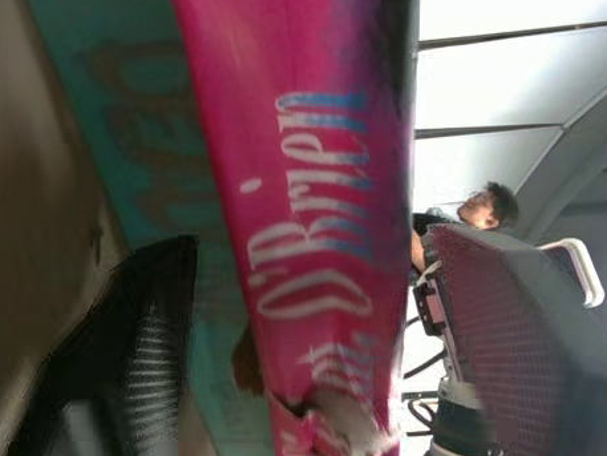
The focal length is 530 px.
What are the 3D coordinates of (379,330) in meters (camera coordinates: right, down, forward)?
(0.013, 0.017, 0.091)

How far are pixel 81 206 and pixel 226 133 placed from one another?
0.136 feet

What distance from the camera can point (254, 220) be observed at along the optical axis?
0.082 metres

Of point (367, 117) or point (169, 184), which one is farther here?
point (169, 184)

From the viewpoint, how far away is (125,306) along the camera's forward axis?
0.250ft

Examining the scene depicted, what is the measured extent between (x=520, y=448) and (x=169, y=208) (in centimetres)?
7.5

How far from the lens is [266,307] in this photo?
0.092 metres

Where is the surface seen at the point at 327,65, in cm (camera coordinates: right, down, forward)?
(0.3, -2.1, 6.9)

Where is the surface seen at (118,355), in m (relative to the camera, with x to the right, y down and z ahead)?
(-0.024, 0.017, 0.068)

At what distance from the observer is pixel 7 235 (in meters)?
0.077

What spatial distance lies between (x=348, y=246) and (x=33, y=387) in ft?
0.158

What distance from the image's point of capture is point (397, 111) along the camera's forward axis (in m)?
0.071

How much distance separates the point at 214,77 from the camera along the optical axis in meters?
0.071

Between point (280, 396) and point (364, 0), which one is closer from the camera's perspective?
point (364, 0)

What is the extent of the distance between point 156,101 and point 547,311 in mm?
71

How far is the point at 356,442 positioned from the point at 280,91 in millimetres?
70

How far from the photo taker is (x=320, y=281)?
0.087 metres

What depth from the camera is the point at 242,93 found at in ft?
0.235

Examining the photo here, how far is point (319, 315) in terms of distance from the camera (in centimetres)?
9.1
